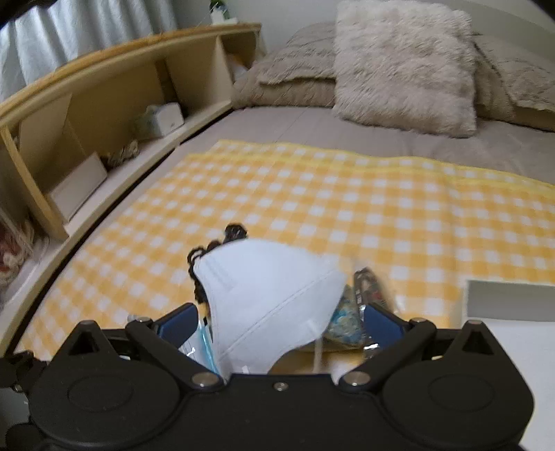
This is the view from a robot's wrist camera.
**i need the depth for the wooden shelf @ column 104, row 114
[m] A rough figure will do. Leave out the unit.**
0.55

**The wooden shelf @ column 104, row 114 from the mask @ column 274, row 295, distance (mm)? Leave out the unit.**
744

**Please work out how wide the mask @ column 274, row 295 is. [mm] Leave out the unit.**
111

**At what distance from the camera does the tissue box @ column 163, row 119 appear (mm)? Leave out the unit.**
598

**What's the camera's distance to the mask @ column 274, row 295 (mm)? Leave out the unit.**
195

